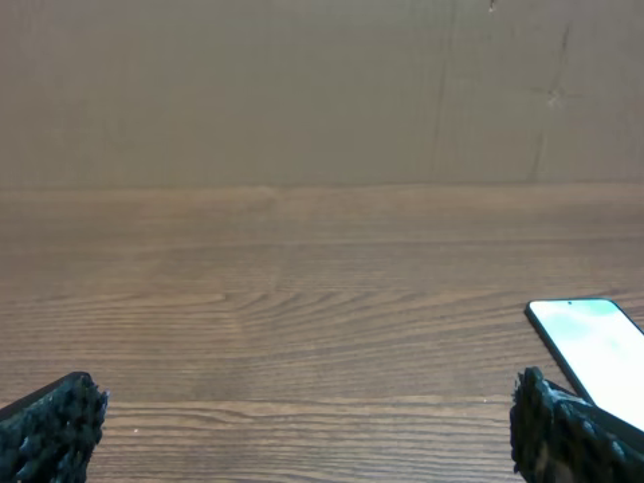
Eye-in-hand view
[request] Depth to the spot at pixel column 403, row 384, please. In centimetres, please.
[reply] 31.2 centimetres
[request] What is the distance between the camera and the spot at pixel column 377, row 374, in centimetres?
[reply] 32.0 centimetres
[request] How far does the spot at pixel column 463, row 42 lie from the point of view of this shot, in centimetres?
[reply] 54.1 centimetres
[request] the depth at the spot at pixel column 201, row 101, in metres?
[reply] 0.569 metres
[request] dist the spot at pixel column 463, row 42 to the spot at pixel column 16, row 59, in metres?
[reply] 0.563 metres
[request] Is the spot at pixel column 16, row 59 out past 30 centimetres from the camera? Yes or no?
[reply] Yes
